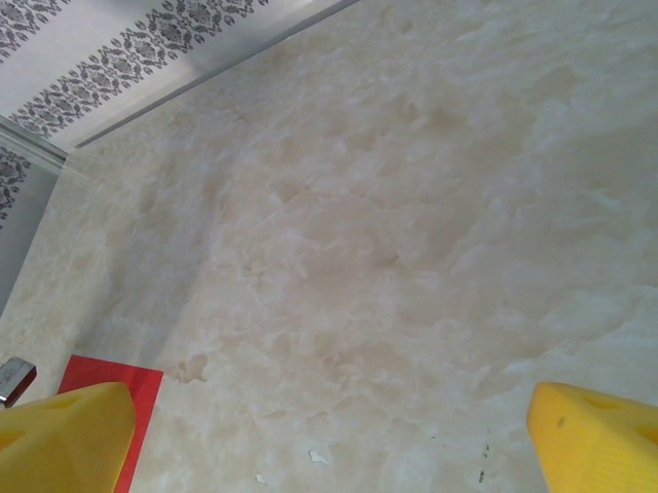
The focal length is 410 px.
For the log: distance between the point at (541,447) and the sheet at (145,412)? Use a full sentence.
The straight-line distance between the point at (541,447) and the sheet at (145,412) is 40.4 centimeters.

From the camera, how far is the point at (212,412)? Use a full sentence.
The depth of the point at (212,412) is 35.4 centimeters.

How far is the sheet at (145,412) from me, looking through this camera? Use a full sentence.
From the viewpoint of this photo, the sheet at (145,412) is 40.0 centimeters away.

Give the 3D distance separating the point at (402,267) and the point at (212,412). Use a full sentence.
From the point at (402,267) to the point at (212,412) it is 20.9 centimeters.

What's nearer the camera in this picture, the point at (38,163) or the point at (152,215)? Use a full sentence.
Weighing the point at (38,163) against the point at (152,215) for camera distance, the nearer is the point at (152,215).

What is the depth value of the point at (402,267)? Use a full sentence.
Along the camera's viewing axis, the point at (402,267) is 30.9 centimeters out.

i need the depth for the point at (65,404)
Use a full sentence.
The camera is separated from the point at (65,404) by 7.9 centimeters.

